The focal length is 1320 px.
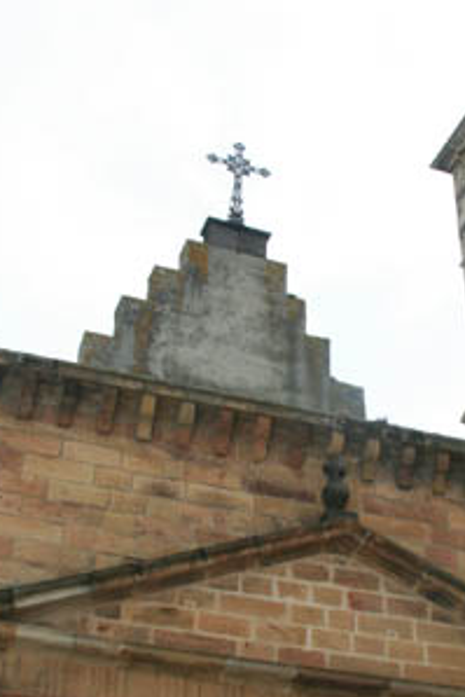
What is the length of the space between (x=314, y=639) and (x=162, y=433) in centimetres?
227

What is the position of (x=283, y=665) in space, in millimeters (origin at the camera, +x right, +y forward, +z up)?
(420, 10690, -2602)

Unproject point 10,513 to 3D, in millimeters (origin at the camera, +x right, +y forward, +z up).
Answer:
(-1826, 10904, -1361)

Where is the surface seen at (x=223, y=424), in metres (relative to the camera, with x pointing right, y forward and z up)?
(-0.08, 11.85, -0.69)

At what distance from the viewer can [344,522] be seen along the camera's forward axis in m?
11.5

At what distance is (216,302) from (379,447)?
2.53 metres

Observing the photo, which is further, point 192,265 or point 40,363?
point 192,265

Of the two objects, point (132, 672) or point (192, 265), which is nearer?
point (132, 672)

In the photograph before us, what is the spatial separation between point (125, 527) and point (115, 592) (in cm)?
78

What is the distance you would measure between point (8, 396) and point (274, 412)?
239 cm

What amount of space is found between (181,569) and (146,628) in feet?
1.83

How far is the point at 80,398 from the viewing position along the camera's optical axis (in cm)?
1151

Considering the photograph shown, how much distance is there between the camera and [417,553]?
12.0m

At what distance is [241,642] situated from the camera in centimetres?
1083

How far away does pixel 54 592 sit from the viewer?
10.3 metres

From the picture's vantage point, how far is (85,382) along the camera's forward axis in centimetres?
1149

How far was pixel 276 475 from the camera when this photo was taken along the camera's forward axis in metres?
12.0

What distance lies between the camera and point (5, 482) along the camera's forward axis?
36.2 feet

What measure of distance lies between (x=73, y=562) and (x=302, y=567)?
1986mm

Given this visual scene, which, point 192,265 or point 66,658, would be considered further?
point 192,265

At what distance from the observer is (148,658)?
10412 mm
